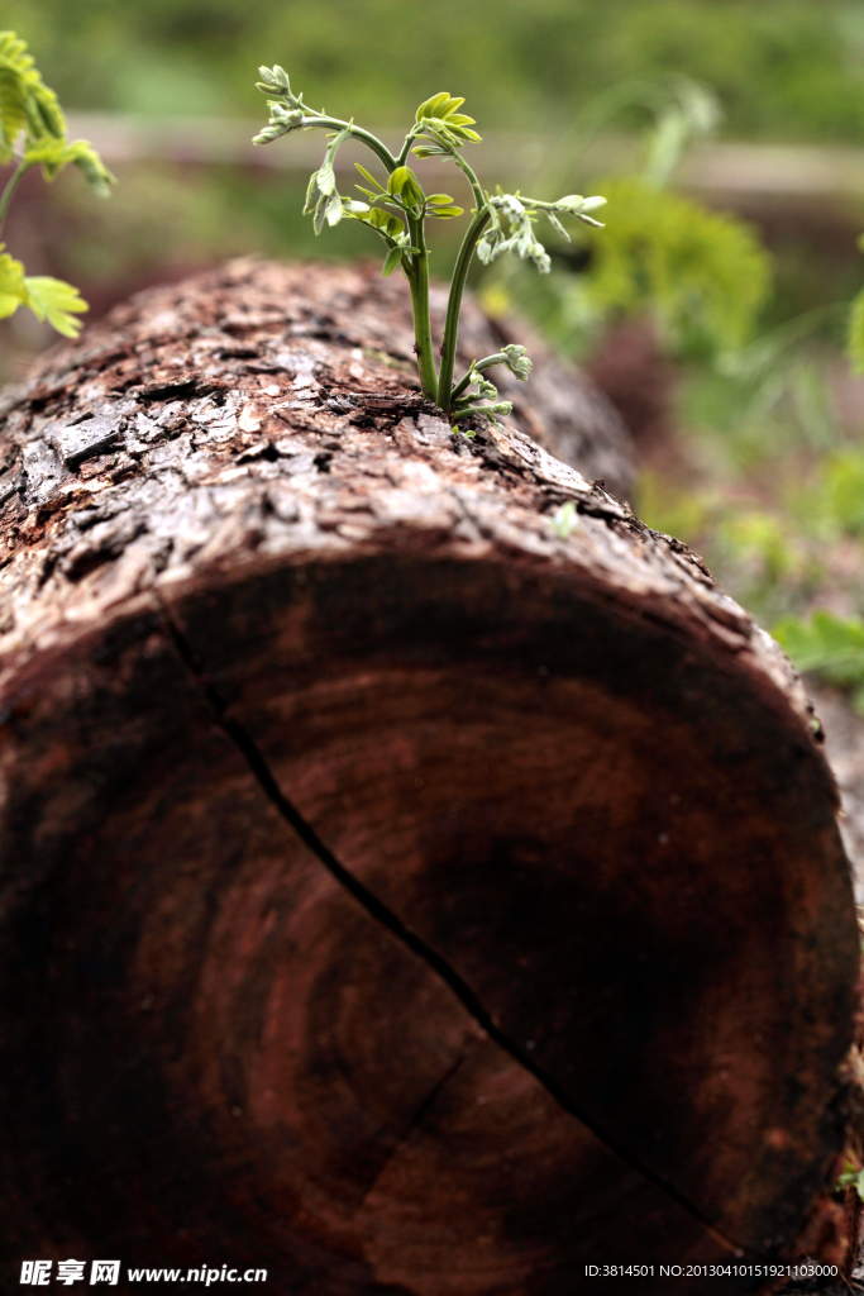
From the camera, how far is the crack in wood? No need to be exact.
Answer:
15 in
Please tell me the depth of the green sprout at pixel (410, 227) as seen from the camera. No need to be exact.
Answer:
16 in
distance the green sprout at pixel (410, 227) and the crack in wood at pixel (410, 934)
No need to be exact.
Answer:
8 in
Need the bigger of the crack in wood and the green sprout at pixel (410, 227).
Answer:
the crack in wood
